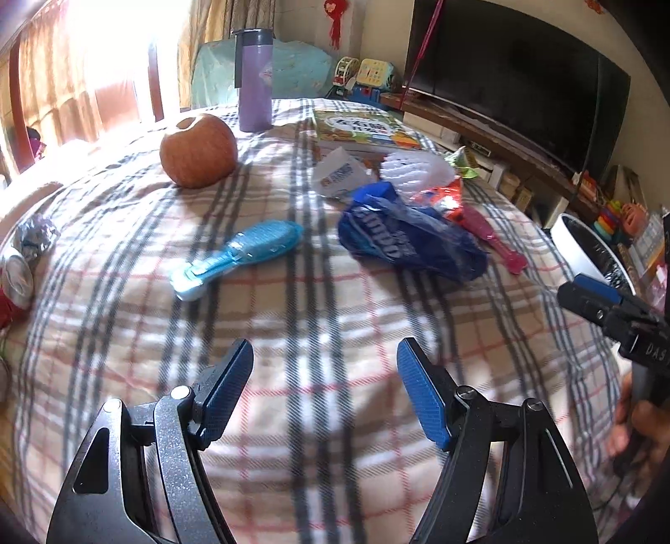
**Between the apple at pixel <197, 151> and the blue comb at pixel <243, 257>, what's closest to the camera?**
blue comb

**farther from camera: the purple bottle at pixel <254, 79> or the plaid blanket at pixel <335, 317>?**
purple bottle

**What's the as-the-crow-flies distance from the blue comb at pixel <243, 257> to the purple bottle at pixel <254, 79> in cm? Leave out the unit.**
34.8

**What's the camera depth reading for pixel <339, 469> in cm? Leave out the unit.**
10.1

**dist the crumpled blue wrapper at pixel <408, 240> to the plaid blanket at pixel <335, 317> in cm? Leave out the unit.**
6.8

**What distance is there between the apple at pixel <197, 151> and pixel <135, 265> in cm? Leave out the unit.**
13.9

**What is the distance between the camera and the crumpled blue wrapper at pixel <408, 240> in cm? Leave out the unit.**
15.8

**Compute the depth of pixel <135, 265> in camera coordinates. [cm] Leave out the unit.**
16.7

